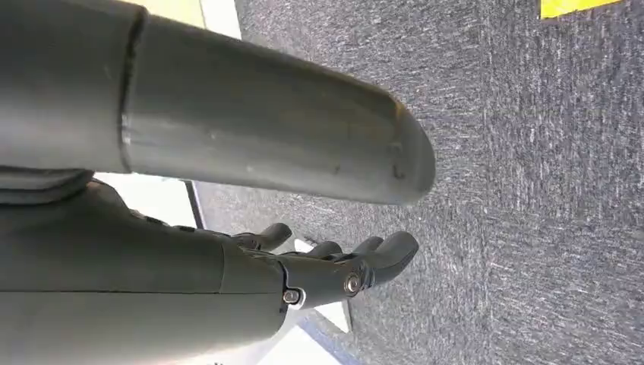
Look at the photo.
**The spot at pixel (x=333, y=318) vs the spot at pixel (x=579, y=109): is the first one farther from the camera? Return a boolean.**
True

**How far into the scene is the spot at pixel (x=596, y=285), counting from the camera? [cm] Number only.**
52

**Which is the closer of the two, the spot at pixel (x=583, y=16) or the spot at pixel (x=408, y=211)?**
spot at pixel (x=583, y=16)

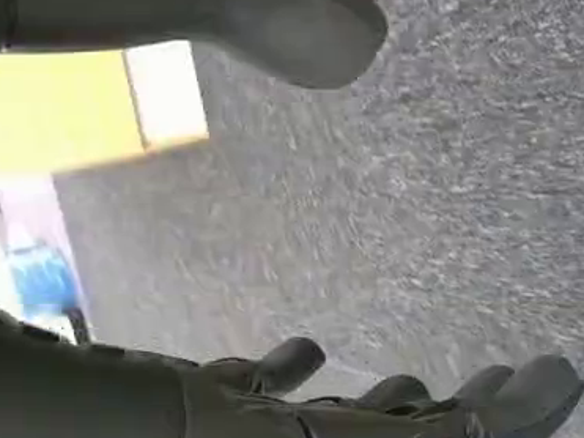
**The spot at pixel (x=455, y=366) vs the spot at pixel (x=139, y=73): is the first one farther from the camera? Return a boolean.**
False

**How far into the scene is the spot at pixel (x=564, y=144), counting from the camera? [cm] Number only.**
67

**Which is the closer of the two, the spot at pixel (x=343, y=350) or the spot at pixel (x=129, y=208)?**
spot at pixel (x=343, y=350)

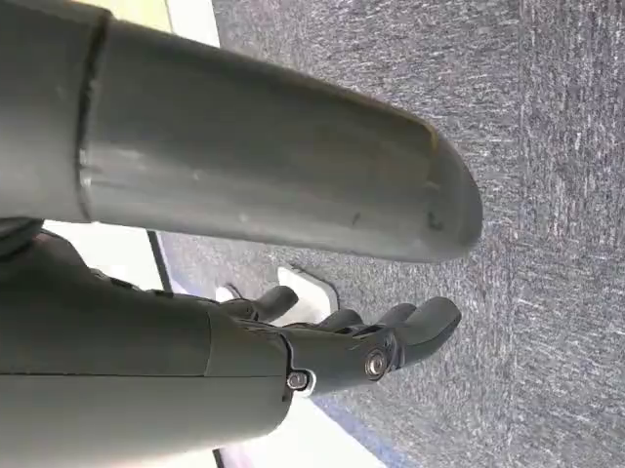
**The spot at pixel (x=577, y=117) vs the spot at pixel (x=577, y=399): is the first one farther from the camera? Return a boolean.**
False

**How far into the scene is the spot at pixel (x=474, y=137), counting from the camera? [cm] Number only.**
65

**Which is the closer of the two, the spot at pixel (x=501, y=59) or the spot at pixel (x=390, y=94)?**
spot at pixel (x=501, y=59)

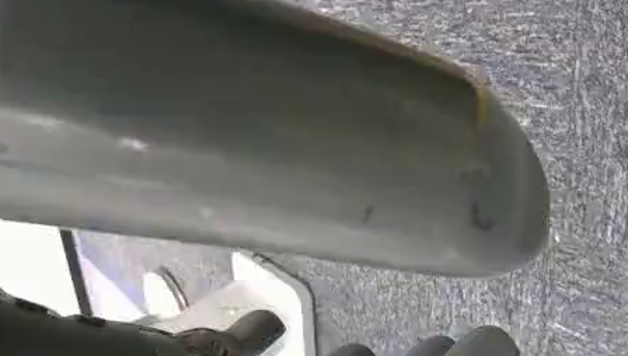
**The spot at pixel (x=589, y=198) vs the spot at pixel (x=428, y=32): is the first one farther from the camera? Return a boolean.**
False

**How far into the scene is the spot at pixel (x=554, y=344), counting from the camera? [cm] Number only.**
72

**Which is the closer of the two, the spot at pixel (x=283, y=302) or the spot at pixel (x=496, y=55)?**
spot at pixel (x=496, y=55)

